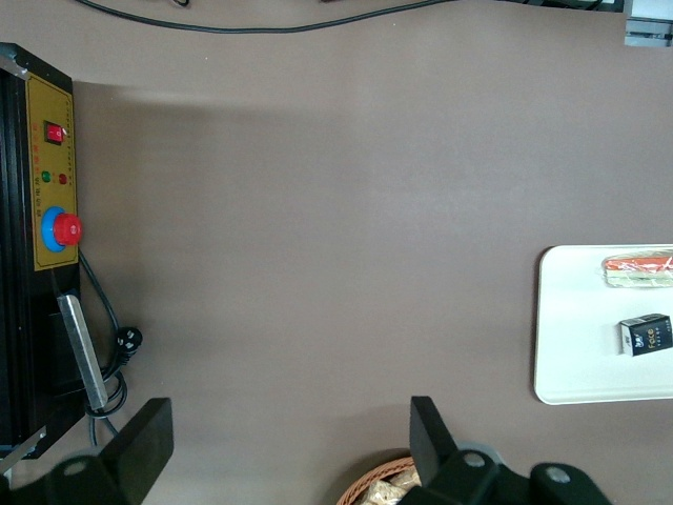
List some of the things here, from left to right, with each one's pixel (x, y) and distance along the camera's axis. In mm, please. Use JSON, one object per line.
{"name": "black control box", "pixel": [39, 258], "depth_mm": 450}
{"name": "brown wicker basket", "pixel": [391, 468], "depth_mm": 613}
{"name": "plastic wrapped snack", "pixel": [408, 479], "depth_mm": 610}
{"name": "white tray", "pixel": [580, 359], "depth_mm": 659}
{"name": "plastic wrapped snack", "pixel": [651, 268], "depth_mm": 636}

